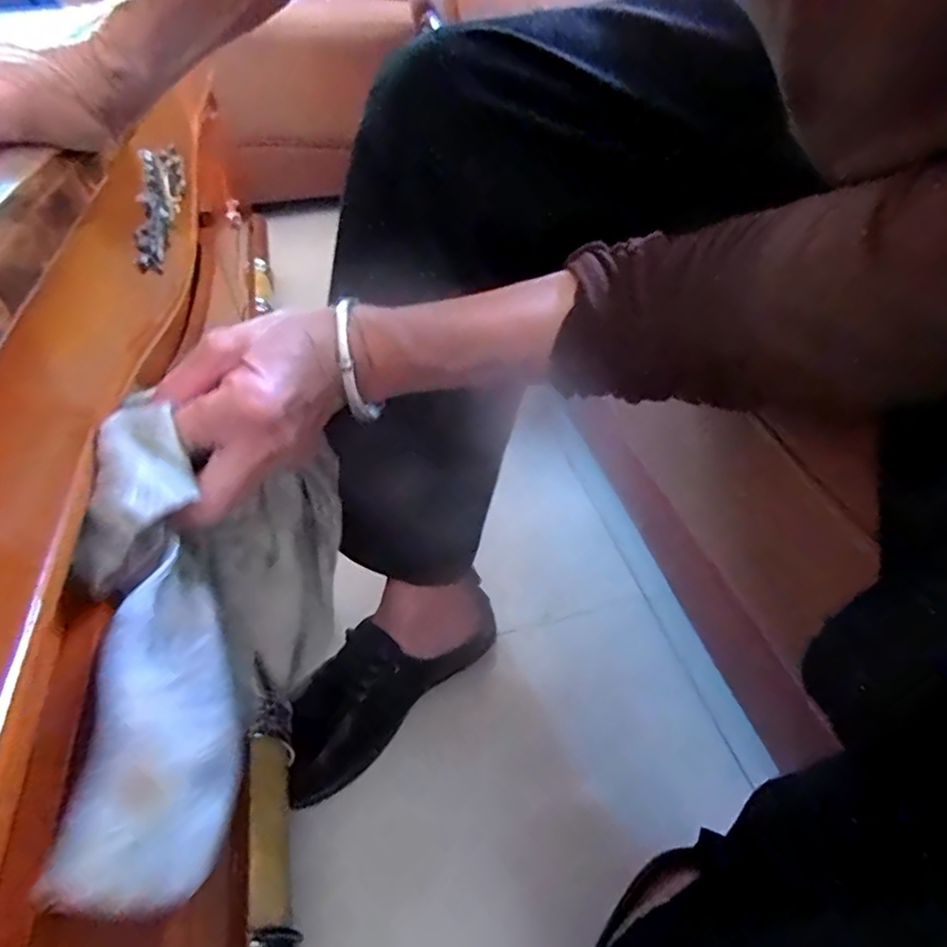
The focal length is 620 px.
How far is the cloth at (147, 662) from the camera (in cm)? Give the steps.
Edge pixels: (167, 405), (107, 919)
Real size ≈ 21.8 cm
Apparent size = √((167 − 107)² + (919 − 405)²) = 517 px
Depth = focal length × real size / apparent size = 620 × 21.8 / 517 = 26.1 cm
